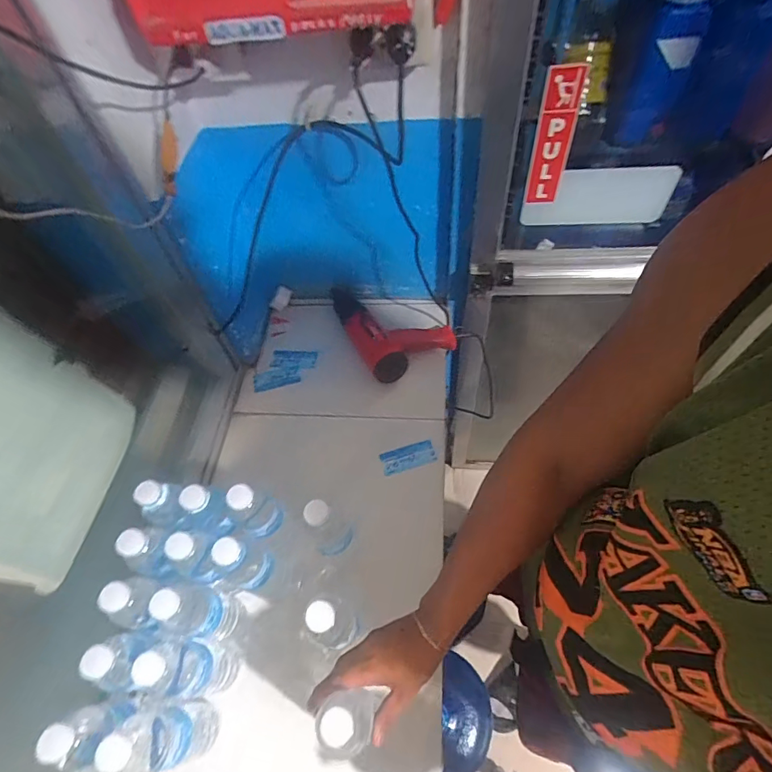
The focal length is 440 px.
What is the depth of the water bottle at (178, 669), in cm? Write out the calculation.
Edge pixels: (130, 668), (239, 668)
True size ≈ 13.7 cm
Apparent size = 239 − 130 = 109 px
Distance = focal length × true size / apparent size = 440 × 13.7 / 109 = 55.3 cm
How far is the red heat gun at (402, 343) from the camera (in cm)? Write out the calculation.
Edge pixels: (331, 298), (457, 344)
True size ≈ 28.6 cm
Apparent size = √((457 − 331)² + (344 − 298)²) = 134 px
Distance = focal length × true size / apparent size = 440 × 28.6 / 134 = 93.9 cm
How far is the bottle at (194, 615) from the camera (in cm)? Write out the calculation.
Edge pixels: (148, 605), (239, 614)
True size ≈ 12.3 cm
Apparent size = √((239 − 148)² + (614 − 605)²) = 91 px
Distance = focal length × true size / apparent size = 440 × 12.3 / 91 = 59.5 cm
